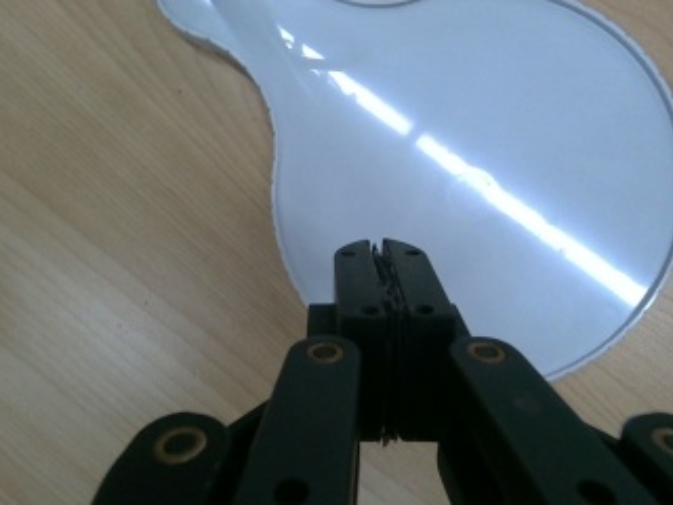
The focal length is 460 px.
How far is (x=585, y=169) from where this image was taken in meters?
0.188

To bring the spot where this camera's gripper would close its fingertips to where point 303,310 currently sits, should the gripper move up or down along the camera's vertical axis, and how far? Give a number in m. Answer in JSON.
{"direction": "down", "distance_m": 0.021}

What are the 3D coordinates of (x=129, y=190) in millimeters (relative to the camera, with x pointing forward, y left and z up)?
(218, 99, 30)

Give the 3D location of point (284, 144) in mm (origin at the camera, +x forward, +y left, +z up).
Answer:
(199, 22, 47)

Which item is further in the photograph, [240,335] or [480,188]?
[240,335]

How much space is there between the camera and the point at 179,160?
214 mm

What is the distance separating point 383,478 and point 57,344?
175 millimetres

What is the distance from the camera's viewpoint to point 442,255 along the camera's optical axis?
7.68 inches

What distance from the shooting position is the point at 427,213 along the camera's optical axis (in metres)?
0.195

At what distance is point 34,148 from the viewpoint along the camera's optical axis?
22.1 centimetres

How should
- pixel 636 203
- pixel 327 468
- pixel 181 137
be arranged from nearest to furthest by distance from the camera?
pixel 327 468
pixel 636 203
pixel 181 137

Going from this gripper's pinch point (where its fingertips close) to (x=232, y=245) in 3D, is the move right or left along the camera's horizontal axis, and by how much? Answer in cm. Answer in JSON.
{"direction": "left", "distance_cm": 5.8}

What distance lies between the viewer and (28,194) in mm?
223

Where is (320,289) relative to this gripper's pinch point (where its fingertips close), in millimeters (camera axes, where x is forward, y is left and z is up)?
(87, 16, -10)

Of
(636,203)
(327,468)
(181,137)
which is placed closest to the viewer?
(327,468)

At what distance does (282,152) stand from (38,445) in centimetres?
19.8

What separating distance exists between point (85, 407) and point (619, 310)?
255mm

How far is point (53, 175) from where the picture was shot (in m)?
0.221

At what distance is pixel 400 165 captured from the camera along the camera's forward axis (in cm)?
19.6

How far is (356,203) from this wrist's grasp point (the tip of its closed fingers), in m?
0.090

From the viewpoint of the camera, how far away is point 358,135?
0.645ft

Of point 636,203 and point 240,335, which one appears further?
point 240,335

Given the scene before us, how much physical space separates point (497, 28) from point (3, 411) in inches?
11.89

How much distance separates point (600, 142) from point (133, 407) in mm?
247

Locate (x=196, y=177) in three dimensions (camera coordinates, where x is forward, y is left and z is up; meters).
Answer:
(0.214, 0.065, 0.035)

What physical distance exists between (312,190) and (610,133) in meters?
0.126
